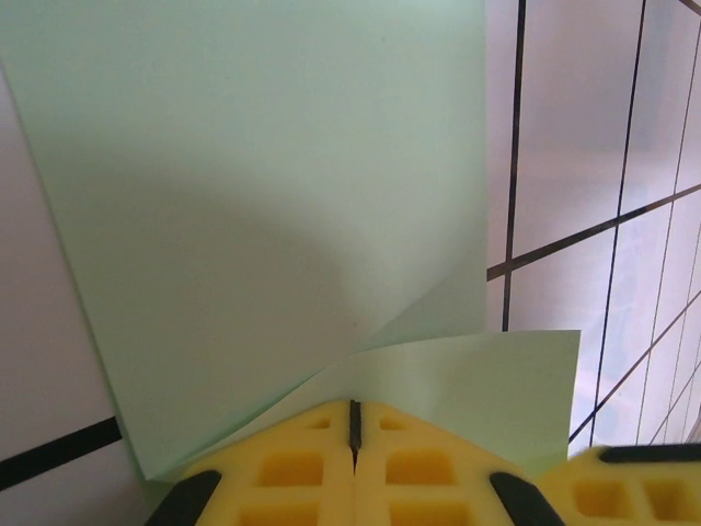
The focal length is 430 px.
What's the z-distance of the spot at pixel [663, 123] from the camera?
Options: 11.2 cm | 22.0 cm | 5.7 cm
22.0 cm

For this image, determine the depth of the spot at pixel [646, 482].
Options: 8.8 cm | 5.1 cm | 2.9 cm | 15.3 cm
8.8 cm

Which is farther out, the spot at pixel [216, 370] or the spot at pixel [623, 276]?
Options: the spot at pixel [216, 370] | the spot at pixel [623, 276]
the spot at pixel [623, 276]

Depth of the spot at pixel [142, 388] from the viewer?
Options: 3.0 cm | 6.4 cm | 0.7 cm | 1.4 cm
6.4 cm

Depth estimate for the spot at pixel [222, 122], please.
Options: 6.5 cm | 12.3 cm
6.5 cm

